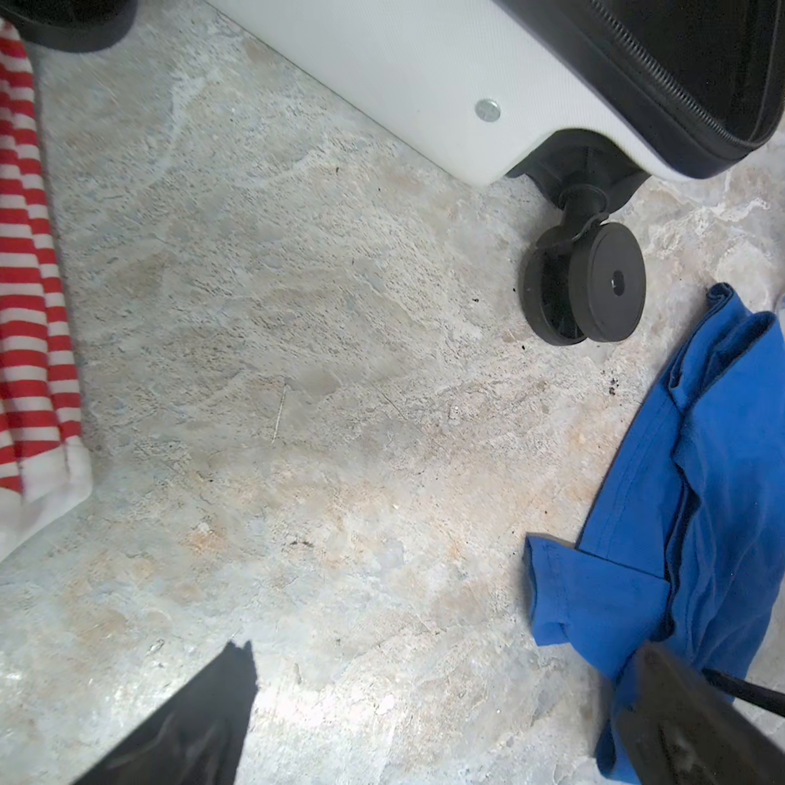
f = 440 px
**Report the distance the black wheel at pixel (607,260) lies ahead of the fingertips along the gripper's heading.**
approx. 16.9 cm

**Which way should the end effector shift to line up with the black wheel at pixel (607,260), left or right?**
right

